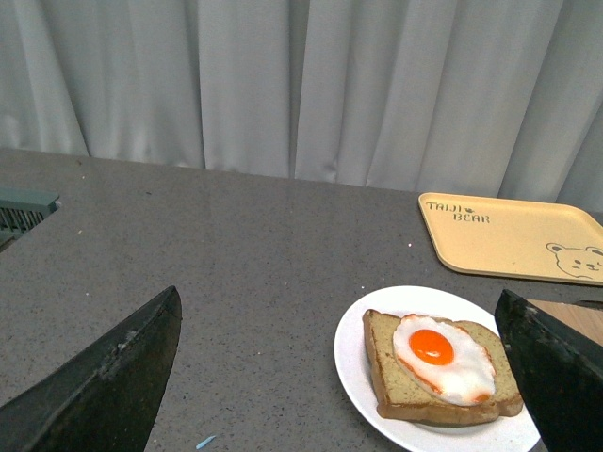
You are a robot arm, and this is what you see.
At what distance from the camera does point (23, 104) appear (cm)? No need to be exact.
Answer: 75 centimetres
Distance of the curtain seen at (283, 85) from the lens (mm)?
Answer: 650 millimetres
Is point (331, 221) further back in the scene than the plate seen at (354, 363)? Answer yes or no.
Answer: yes
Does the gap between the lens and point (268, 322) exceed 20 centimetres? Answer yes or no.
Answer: yes
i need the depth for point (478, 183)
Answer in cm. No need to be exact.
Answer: 70 centimetres
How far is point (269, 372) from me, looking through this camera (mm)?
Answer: 374 millimetres
